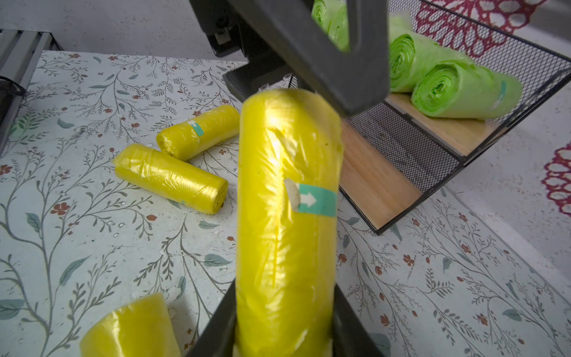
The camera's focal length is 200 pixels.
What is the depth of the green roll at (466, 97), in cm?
20.8
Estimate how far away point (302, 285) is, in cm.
6.2
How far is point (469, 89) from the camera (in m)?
0.202
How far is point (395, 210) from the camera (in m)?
0.342
